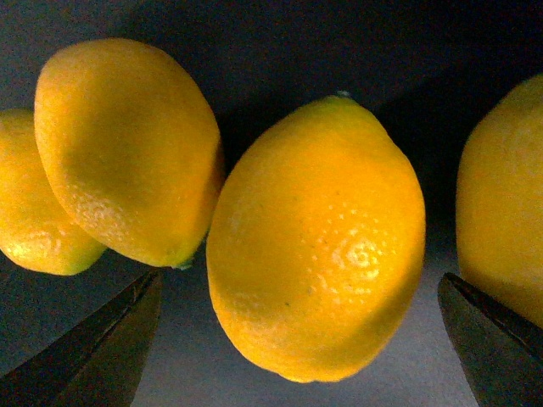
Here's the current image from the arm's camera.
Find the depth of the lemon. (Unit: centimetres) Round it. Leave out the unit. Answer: 8
